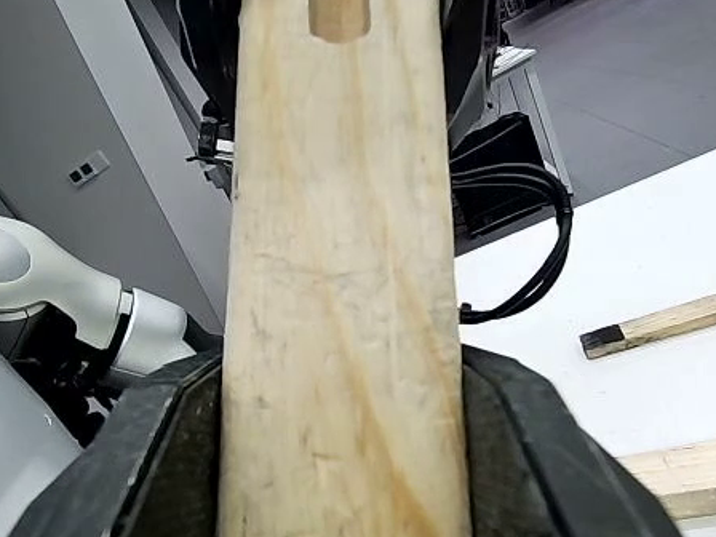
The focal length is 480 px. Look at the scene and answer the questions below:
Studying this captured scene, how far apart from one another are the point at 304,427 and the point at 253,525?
0.017 meters

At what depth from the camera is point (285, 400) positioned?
0.078 metres

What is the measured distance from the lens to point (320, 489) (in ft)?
0.238

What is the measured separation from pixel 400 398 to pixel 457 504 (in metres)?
0.019

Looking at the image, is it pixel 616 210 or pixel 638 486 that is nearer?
pixel 638 486

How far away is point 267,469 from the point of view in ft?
0.243

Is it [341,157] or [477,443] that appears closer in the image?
[477,443]

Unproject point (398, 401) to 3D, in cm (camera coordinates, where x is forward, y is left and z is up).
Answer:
(7.8, -0.7, -2.2)

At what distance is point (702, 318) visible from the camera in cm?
36.5

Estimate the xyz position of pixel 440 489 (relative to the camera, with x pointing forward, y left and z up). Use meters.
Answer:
(0.073, -0.013, -0.035)

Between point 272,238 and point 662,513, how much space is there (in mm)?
70

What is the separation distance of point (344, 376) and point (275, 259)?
25 mm

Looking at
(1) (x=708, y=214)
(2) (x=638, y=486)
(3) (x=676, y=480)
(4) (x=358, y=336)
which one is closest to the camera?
(2) (x=638, y=486)

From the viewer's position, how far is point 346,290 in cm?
8.5

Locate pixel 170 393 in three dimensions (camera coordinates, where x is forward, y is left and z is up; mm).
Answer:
(70, 28, -19)

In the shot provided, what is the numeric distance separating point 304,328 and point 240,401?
1.6cm

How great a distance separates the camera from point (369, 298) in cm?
8.4

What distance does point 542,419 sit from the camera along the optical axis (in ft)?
0.208

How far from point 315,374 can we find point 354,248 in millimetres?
24

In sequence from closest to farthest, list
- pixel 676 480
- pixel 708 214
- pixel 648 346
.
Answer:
1. pixel 676 480
2. pixel 648 346
3. pixel 708 214

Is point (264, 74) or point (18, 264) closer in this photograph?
point (264, 74)

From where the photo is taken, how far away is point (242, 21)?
0.352 feet

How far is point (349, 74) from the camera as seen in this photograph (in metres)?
0.100
